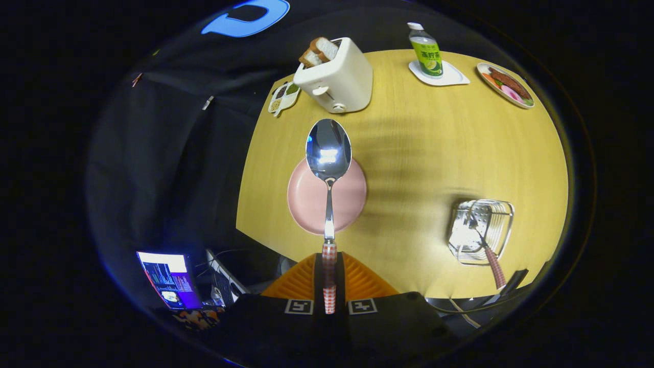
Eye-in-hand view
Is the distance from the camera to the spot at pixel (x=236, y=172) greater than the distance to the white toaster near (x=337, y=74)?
yes
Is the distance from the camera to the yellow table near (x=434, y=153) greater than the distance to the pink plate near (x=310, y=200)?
no
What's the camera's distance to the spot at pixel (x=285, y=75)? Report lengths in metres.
approximately 0.699 m
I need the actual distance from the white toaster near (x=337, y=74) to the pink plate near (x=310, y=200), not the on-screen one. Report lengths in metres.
approximately 0.327 m
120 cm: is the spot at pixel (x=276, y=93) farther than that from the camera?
no
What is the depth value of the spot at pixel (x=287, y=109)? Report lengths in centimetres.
approximately 53.6 cm
